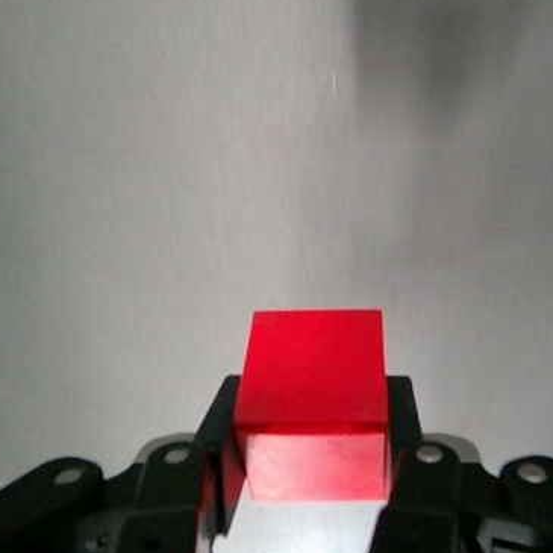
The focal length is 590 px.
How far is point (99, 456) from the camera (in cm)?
38.4
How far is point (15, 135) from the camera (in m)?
0.233
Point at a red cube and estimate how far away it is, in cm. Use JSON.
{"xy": [311, 409], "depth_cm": 13.0}
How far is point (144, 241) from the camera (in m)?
0.263
